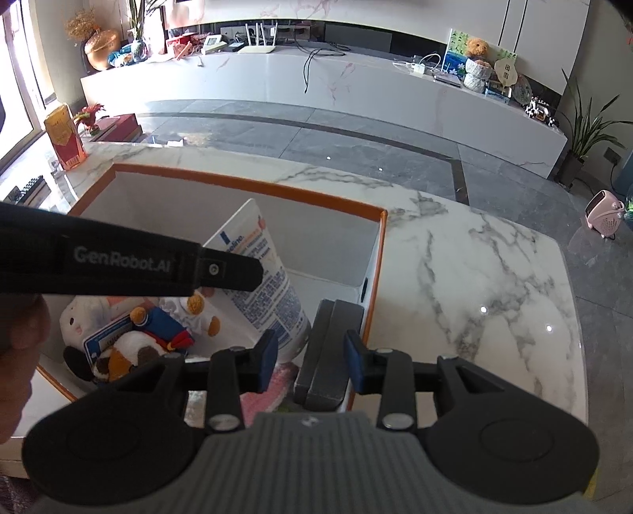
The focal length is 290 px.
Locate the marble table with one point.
(474, 276)
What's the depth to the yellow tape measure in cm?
Not in the image
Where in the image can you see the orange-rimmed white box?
(253, 186)
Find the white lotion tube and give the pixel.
(271, 304)
